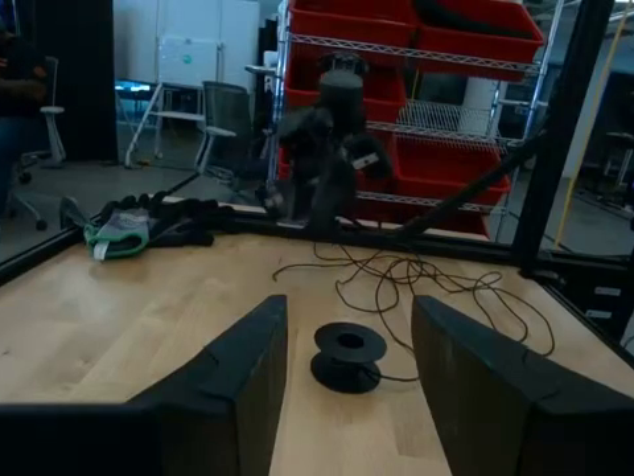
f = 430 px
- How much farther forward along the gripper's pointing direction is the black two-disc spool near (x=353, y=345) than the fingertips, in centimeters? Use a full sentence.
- Looking down the gripper's axis, the fingertips are behind the black two-disc spool near (x=353, y=345) by 24.7 cm.
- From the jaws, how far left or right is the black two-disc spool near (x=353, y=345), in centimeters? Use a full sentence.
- Compared with the fingertips, the black two-disc spool near (x=353, y=345) sits off to the side by 2.7 cm to the right.
